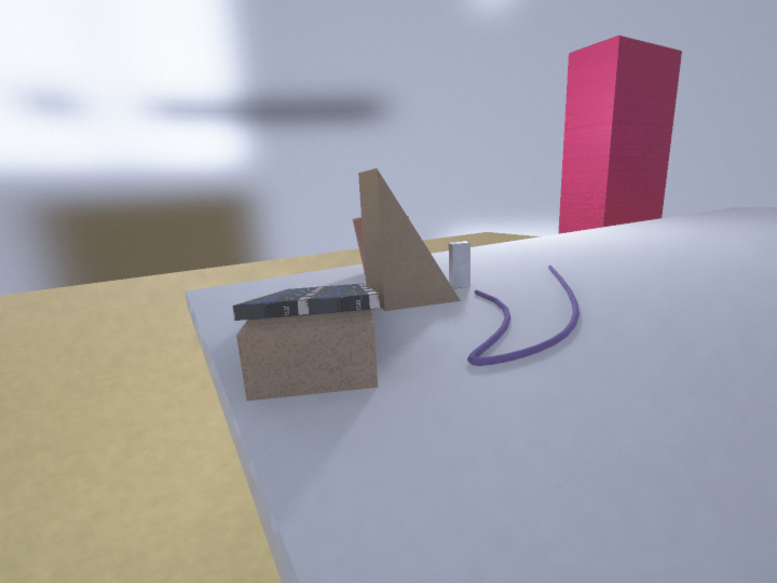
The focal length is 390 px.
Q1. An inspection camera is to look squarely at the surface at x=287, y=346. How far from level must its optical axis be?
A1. 0°

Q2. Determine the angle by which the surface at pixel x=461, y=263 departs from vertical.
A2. 0°

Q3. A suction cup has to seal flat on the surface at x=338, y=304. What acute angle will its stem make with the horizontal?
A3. 11°

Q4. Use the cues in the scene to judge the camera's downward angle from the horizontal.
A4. 15°

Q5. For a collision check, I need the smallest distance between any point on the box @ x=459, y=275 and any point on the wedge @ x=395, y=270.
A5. 0.6 in

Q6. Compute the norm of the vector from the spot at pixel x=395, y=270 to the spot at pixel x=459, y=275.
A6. 4.8 in

